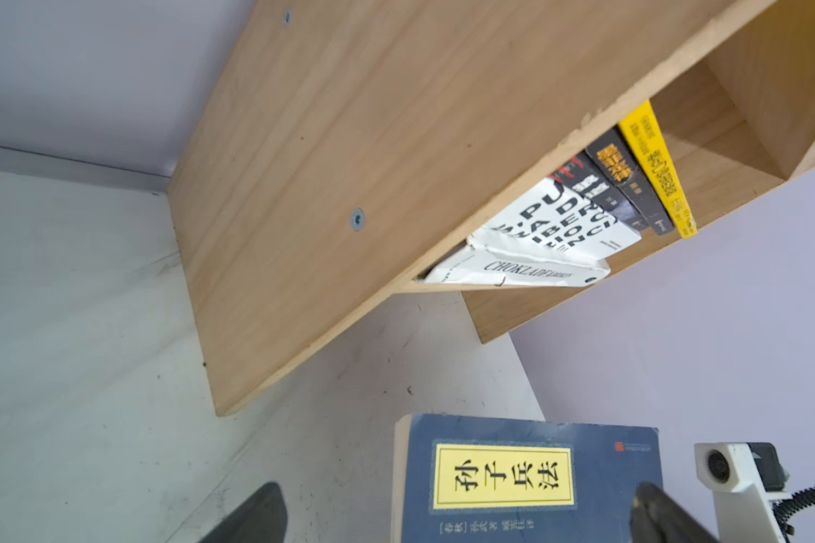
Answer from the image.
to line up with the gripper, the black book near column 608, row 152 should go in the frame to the left.
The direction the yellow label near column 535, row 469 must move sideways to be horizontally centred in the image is left.
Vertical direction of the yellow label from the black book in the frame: down
